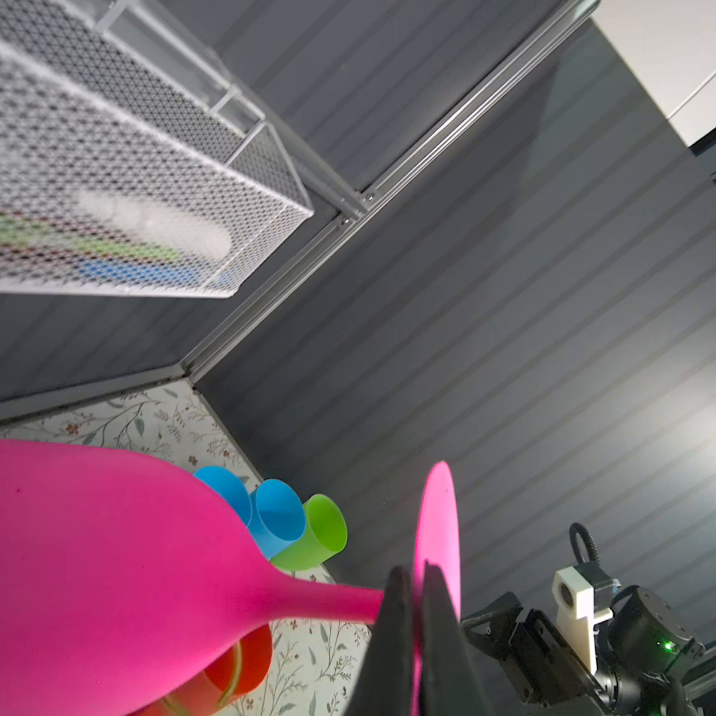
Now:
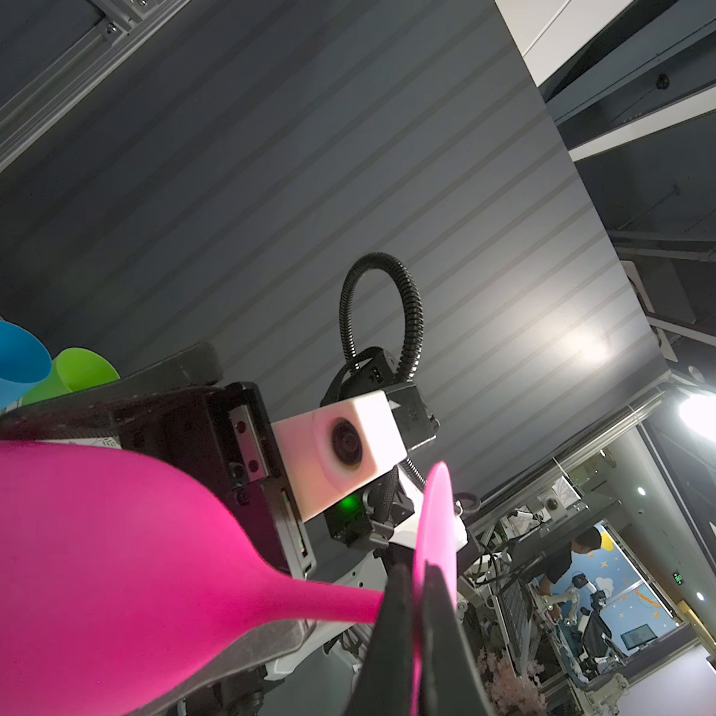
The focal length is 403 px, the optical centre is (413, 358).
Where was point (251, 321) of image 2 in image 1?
[438, 451]
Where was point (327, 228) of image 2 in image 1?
[515, 364]
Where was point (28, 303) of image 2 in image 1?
[258, 432]
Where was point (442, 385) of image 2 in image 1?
[632, 524]
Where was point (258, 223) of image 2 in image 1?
[450, 362]
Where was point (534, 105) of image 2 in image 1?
out of view
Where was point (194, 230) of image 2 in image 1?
[394, 370]
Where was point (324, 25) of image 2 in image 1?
[517, 189]
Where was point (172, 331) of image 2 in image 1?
[368, 458]
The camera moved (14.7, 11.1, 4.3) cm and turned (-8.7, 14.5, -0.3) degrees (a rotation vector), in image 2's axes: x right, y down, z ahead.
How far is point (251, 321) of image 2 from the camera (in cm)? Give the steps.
In image 1: (438, 451)
Lens distortion: small
Without the rotation = (438, 451) rotated by (8.7, -14.5, 0.3) degrees = (335, 389)
Shift in x = 335 − 251 = 84 px
Pixels from centre = 335 − 413 = -78 px
Depth = (focal length × move right − pixels from centre × move ahead) ÷ shift = (403 × 14.7 − (-78) × 4.3) ÷ 84 = (5924.1 − (-335.4)) ÷ 84 = 6259.5 ÷ 84 = 74.5 cm
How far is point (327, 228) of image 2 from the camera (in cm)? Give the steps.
In image 1: (515, 364)
Lens distortion: small, but non-square pixels can throw off triangulation
Depth by eye ≈ 71.0 cm
